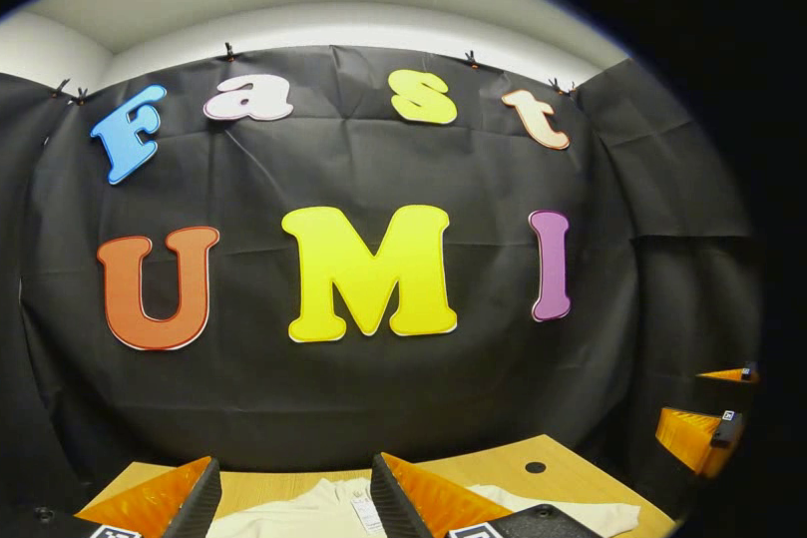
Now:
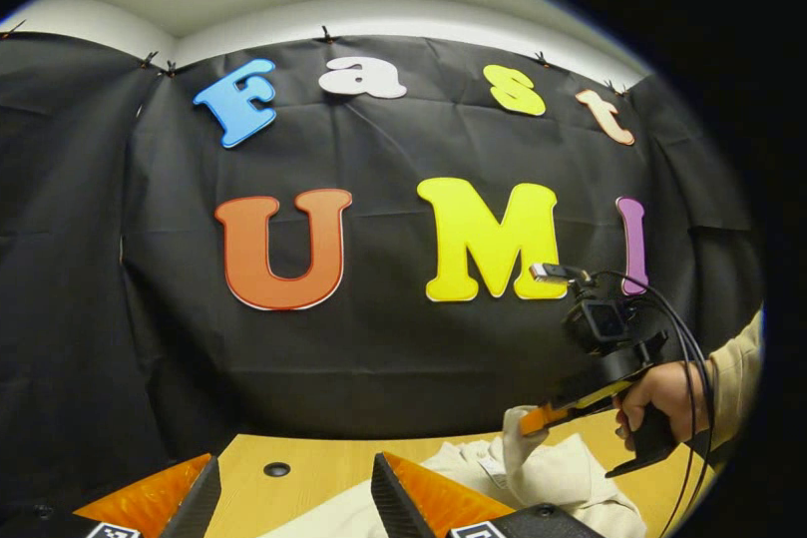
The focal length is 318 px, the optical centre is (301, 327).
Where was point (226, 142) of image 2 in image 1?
[112, 178]
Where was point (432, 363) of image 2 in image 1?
[300, 402]
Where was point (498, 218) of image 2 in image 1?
[372, 248]
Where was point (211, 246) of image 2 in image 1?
[94, 286]
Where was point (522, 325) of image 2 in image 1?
[403, 362]
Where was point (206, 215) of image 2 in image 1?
[90, 255]
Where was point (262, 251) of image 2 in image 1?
[136, 291]
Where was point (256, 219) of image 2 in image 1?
[131, 259]
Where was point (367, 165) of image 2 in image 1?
[237, 197]
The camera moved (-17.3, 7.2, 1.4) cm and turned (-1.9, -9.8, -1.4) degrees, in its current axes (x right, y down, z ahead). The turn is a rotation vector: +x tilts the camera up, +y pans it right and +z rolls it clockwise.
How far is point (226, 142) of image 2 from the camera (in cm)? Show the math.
In image 1: (112, 178)
Lens distortion: too large to triangulate
Depth ≈ 68.7 cm
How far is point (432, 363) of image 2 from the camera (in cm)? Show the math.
In image 1: (300, 402)
Lens distortion: too large to triangulate
Depth ≈ 63.3 cm
